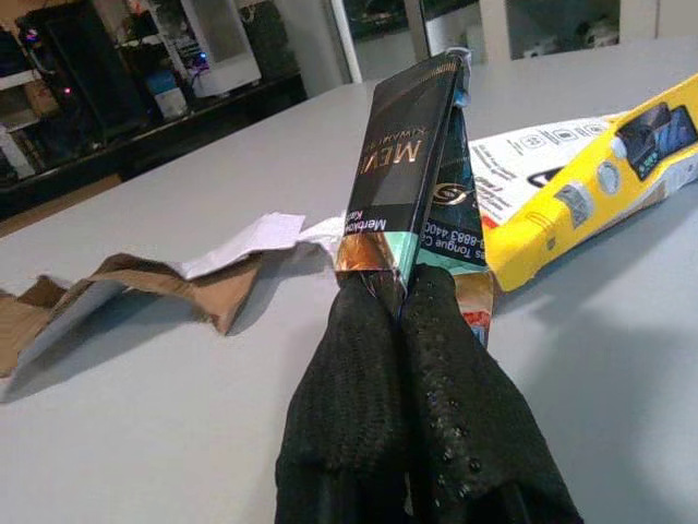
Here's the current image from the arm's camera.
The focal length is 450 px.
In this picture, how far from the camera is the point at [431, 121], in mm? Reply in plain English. The estimated depth of the point at [431, 121] from the camera is 104 mm.
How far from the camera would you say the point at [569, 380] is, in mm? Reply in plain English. The camera is separated from the point at [569, 380] by 158 mm.
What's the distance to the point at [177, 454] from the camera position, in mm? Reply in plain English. The estimated depth of the point at [177, 454] from the camera is 179 mm.
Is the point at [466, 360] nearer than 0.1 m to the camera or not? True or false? True.
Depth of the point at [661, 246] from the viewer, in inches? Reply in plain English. From the lens, the point at [661, 246] is about 8.2 in away.
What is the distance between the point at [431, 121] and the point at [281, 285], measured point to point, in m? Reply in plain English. The actual distance between the point at [431, 121] and the point at [281, 285] is close to 0.189 m.
